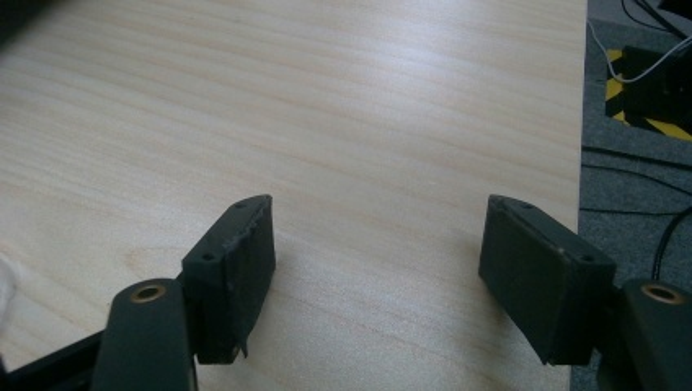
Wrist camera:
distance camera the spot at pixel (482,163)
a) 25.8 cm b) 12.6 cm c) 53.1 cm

b

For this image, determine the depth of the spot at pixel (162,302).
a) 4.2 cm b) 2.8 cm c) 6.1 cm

c

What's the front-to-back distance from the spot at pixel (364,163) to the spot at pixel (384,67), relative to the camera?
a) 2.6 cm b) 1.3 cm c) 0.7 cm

a

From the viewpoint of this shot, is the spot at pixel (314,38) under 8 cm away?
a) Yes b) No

b

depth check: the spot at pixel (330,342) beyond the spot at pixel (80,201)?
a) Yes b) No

b

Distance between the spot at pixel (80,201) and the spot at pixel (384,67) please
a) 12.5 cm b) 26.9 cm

a

